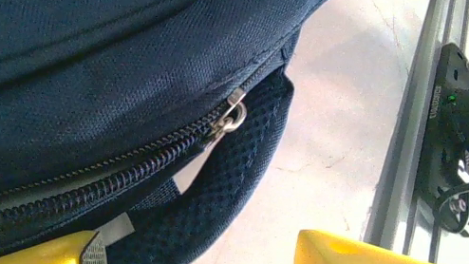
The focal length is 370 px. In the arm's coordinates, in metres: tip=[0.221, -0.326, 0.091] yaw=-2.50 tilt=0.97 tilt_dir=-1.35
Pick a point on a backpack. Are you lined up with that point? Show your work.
Backpack: pixel (94, 35)
Where the gripper would land, going straight down: (106, 253)
Gap right in the image ≈ -0.035 m
Gap up in the image ≈ 0.043 m
Image right, in the arm's axes = (cos(yaw), sin(yaw)) = (cos(-2.50), sin(-2.50)) = (-0.801, -0.598)
Image up, in the arm's axes = (-sin(yaw), cos(yaw)) = (0.598, -0.801)
Move = gap right × image right + gap up × image up = -0.035 × (-0.801, -0.598) + 0.043 × (0.598, -0.801) = (0.054, -0.014) m
Goal = tip + move = (0.221, -0.326) + (0.054, -0.014) = (0.275, -0.340) m
Distance to move = √(0.054² + (-0.014)²) = 0.056 m
Lined up (within 0.02 m)? 0.056 ≥ 0.02, so no
